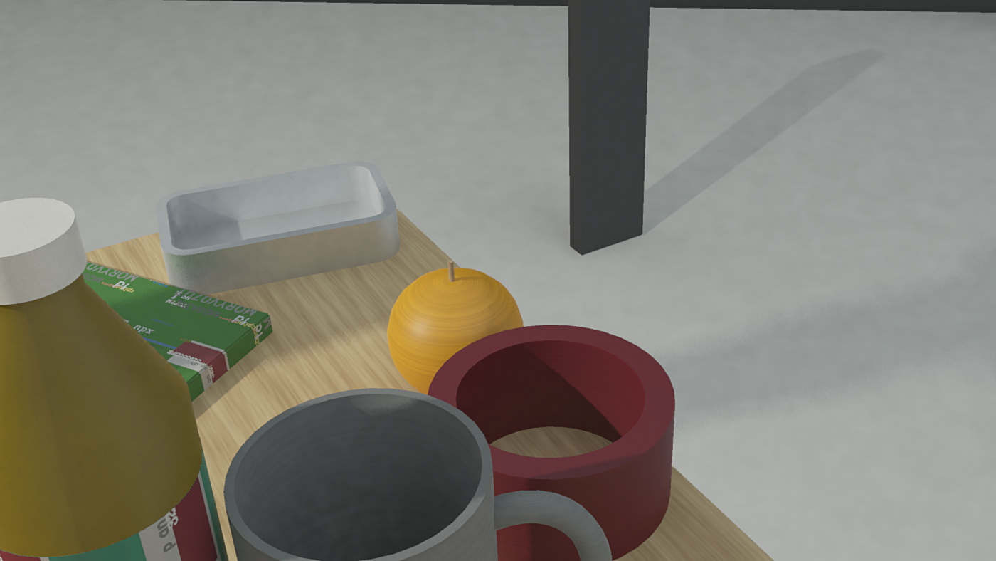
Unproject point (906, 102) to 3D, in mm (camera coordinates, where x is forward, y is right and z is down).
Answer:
(2722, 979, -427)

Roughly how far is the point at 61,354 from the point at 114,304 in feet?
1.070

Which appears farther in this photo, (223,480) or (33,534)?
(223,480)

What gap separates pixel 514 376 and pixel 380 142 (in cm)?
220.1

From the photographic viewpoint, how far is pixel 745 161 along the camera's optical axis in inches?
98.12

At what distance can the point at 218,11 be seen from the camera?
3488 mm

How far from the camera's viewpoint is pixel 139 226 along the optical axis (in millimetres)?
2353

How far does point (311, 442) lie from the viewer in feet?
1.230

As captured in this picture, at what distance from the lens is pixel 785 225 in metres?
2.250

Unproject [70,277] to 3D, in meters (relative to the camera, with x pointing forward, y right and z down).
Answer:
(0.279, -0.105, -0.001)

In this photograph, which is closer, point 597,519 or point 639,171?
point 597,519

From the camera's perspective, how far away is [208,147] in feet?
8.734

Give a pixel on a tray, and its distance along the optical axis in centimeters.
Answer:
[275, 215], 68.7 centimeters

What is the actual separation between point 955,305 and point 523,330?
1.690 metres

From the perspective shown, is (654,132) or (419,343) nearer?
(419,343)

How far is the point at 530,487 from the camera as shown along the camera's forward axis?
0.418 metres

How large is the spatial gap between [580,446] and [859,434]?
132.1 cm

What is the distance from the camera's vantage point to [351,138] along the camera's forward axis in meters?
2.674
